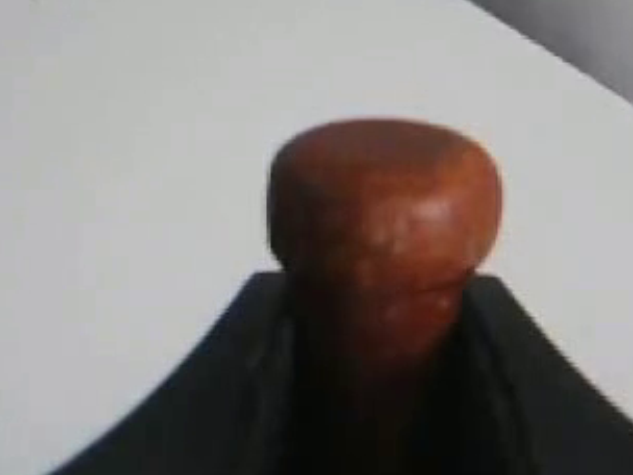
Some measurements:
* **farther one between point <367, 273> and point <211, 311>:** Point <211, 311>
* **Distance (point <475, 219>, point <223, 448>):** 4cm
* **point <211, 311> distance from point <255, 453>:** 40cm
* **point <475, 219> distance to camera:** 11cm
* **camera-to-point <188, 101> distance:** 57cm
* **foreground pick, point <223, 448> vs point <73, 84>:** Point <223, 448>
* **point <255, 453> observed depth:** 8cm
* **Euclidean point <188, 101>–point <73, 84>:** 7cm
